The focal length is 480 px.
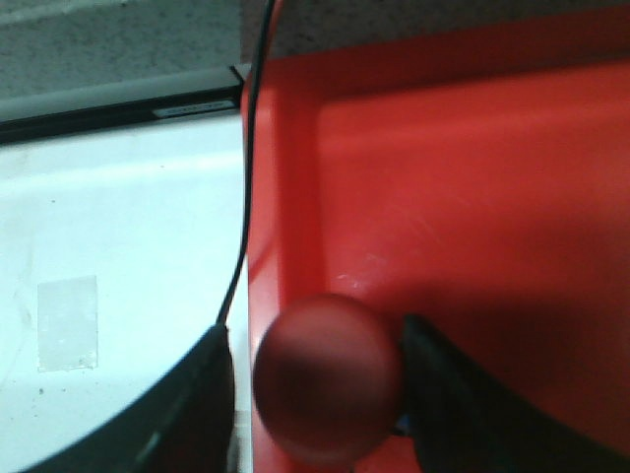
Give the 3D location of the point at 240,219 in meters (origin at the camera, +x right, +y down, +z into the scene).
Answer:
(-0.032, -0.003, 0.215)

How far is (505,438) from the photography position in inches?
2.63

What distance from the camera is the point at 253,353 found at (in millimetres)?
170

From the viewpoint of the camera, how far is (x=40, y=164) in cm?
24.1

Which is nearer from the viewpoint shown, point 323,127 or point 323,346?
point 323,346

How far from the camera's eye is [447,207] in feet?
0.643

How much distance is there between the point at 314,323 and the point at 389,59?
0.387 ft

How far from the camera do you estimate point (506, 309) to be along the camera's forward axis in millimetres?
185

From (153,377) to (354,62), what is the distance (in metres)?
0.156

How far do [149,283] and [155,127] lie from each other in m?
0.074

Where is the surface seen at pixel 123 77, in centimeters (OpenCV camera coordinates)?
(-6.4, -5.0, 16.6)

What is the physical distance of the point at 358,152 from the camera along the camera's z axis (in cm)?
20.7

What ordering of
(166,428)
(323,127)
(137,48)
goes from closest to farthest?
(166,428)
(137,48)
(323,127)

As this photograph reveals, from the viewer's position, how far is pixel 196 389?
0.083 m

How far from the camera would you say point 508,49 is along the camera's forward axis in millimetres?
181

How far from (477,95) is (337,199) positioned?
2.81 inches

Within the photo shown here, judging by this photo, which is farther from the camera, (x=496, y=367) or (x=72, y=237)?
(x=72, y=237)

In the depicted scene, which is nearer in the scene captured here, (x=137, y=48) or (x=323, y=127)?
(x=137, y=48)

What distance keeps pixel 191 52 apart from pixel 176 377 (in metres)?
0.105

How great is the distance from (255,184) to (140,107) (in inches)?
3.46

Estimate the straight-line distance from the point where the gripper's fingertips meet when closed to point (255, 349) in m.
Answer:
0.059

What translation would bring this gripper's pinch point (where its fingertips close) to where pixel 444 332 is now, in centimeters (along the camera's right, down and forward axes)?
(4.8, 1.0, 7.1)

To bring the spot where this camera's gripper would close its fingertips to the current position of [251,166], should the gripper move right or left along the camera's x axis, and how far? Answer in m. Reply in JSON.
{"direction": "left", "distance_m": 0.026}

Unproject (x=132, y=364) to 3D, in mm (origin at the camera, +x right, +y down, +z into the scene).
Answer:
(-79, 61, 214)

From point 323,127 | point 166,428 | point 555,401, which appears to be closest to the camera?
point 166,428

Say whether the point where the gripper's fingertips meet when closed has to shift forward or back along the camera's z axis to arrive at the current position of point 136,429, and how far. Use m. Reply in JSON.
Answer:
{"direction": "back", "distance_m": 0.044}

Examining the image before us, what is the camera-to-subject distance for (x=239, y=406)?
7.87 inches
